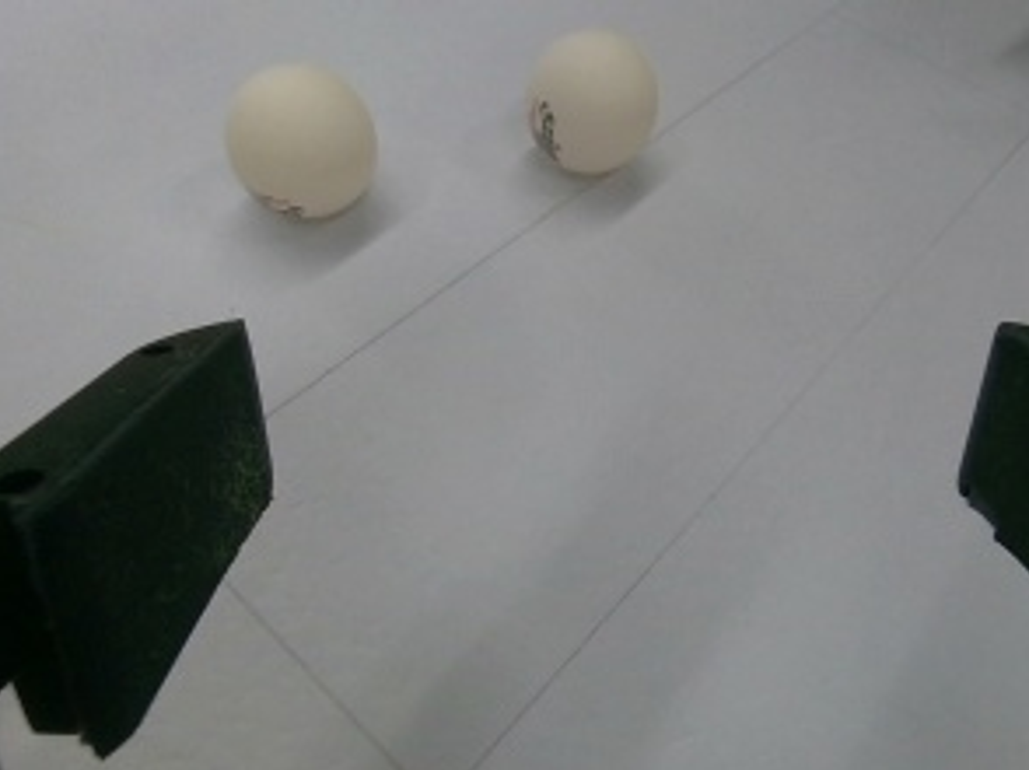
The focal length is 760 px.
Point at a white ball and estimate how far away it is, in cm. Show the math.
Pixel: (302, 131)
Edges: (301, 64), (301, 215)
Apparent size = 215 - 64 = 151 px
Physical size ≈ 3.9 cm
Distance from the camera = focal length * physical size / apparent size = 760 * 3.9 / 151 = 19.6 cm
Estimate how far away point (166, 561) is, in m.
0.07
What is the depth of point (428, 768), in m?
0.14
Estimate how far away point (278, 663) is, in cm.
15.0
